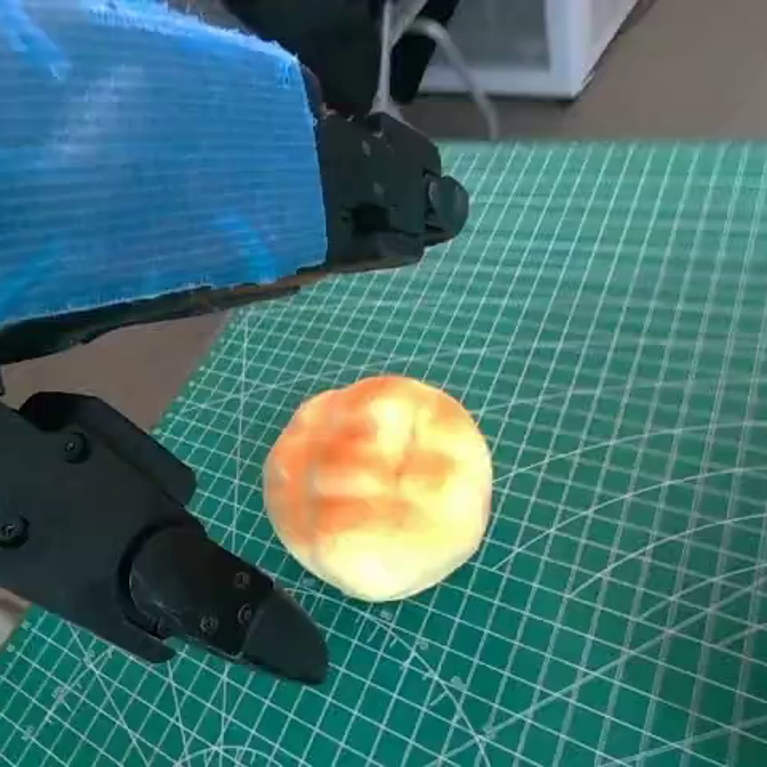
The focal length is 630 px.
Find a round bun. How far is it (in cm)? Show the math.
Location: (377, 478)
Edges: (273, 525), (488, 453)
Size in pixels = √((488 − 273)² + (525 − 453)²) = 227 px
Actual size ≈ 7.5 cm
Distance from the camera = focal length × actual size / size in pixels = 630 × 7.5 / 227 = 20.8 cm
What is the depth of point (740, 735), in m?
0.16
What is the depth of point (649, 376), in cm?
23.3
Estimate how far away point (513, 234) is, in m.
0.30
